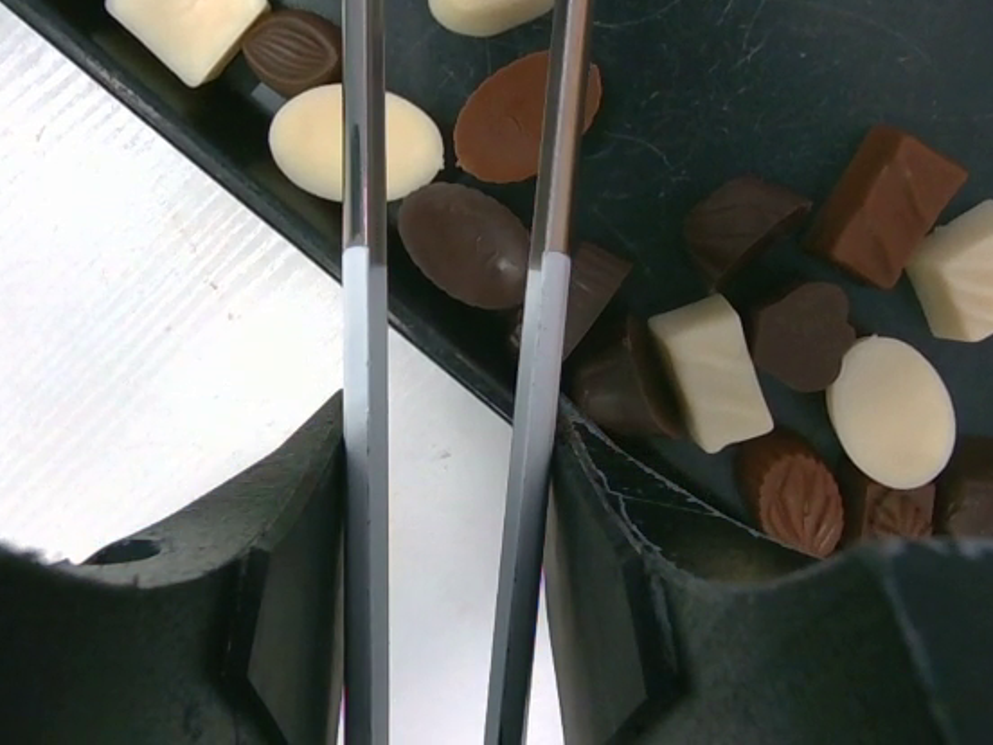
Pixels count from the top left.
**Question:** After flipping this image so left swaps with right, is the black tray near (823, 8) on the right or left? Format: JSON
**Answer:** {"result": "left"}

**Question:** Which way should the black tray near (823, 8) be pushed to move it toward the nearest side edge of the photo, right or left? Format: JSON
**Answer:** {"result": "right"}

